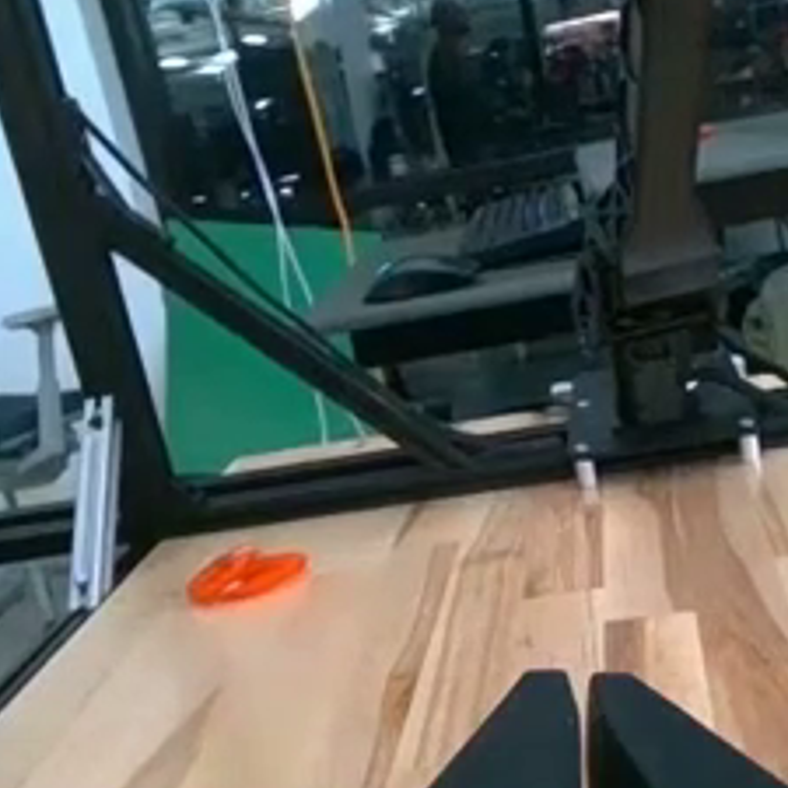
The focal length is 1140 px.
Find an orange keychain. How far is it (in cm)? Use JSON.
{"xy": [246, 576], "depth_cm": 69.7}
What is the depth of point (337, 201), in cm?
355.3
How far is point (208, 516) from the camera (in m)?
0.806
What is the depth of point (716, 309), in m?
0.726
